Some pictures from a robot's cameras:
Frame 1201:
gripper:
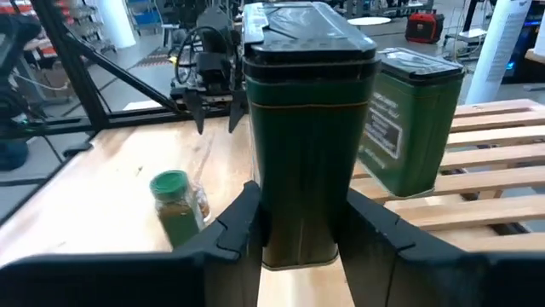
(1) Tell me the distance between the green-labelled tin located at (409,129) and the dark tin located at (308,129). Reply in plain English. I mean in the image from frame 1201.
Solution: approx 119mm
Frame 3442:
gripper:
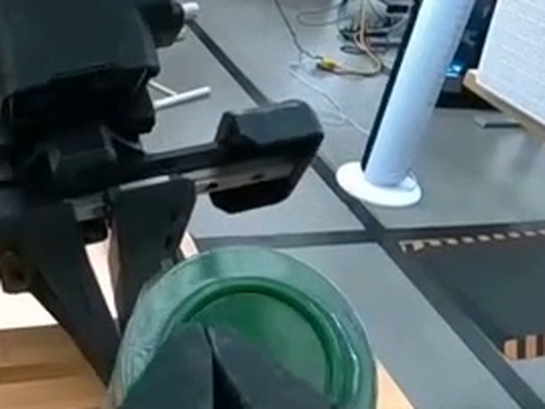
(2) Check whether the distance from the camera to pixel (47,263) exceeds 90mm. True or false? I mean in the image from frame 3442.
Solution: true
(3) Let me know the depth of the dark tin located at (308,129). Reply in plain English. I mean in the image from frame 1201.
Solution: It's about 70mm away.
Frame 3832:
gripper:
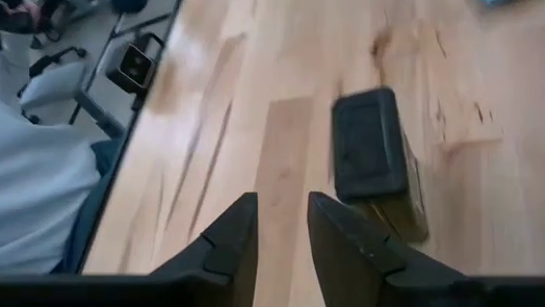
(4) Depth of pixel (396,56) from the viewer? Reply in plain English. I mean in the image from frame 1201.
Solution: I'd say 181mm.
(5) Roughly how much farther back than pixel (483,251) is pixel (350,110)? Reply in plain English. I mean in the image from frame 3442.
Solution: 867mm.
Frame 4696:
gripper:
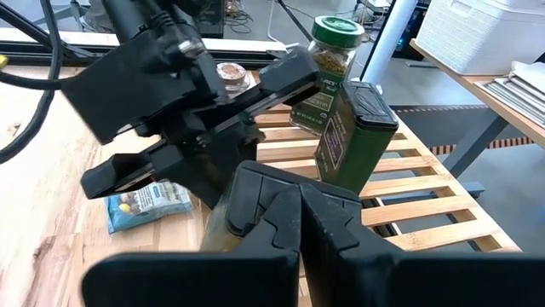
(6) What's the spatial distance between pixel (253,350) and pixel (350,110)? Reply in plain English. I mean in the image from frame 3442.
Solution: It's about 2941mm.
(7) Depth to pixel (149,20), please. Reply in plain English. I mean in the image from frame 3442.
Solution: I'd estimate 212mm.
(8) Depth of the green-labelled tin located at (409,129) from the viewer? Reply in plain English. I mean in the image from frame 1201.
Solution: Maybe 163mm.
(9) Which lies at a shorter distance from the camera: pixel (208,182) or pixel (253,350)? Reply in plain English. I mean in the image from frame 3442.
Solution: Pixel (253,350) is closer to the camera.
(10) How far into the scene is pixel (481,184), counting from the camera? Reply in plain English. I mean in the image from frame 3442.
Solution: About 2517mm from the camera.
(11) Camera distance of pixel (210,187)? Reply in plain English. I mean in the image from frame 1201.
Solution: That's 518mm.
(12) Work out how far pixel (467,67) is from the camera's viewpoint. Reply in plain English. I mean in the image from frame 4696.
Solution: Roughly 918mm from the viewpoint.
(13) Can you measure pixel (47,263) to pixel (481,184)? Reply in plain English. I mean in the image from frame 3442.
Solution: Just about 2443mm.
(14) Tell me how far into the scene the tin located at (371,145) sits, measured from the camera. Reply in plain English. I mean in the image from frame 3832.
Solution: It's about 158mm away.
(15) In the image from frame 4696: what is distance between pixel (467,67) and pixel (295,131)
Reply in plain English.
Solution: Roughly 939mm in a straight line.
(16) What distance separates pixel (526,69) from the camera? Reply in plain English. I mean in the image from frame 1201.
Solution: That's 2259mm.
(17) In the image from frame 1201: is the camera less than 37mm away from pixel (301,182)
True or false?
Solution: false
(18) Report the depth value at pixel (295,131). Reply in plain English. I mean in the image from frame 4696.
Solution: 277mm.
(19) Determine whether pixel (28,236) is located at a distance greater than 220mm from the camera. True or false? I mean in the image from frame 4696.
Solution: true
